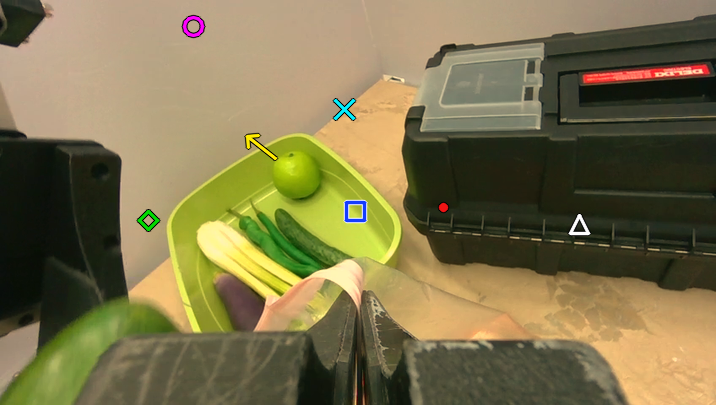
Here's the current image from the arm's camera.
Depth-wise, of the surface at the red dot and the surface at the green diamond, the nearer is the surface at the red dot.
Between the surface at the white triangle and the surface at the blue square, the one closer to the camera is the surface at the white triangle.
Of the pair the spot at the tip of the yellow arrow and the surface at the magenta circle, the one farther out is the spot at the tip of the yellow arrow.
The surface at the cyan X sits 82.8 cm from the camera.
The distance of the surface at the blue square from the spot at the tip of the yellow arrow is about 27.6 cm.
